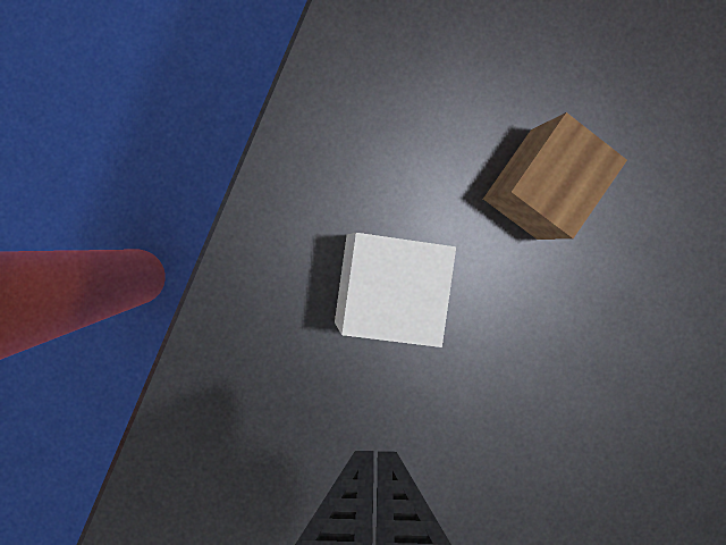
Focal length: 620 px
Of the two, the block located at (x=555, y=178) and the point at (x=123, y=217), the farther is the point at (x=123, y=217).
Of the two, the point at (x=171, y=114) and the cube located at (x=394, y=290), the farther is the point at (x=171, y=114).
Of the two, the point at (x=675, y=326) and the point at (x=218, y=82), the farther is the point at (x=218, y=82).
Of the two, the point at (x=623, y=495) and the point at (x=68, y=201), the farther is the point at (x=68, y=201).
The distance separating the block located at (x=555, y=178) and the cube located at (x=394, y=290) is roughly 7.2 centimetres.
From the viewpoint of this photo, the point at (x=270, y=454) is 24.9 centimetres away.
